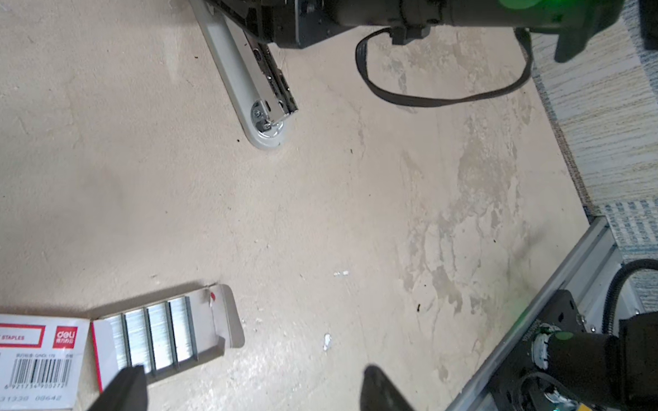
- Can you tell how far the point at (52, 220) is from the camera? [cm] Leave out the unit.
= 18.2
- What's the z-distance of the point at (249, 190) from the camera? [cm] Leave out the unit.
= 26.9
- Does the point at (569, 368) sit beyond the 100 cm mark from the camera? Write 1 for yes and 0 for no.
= 0
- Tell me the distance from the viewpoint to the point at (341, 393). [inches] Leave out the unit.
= 11.7
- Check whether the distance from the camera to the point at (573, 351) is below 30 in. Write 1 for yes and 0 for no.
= 1
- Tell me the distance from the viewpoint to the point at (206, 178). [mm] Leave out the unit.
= 247
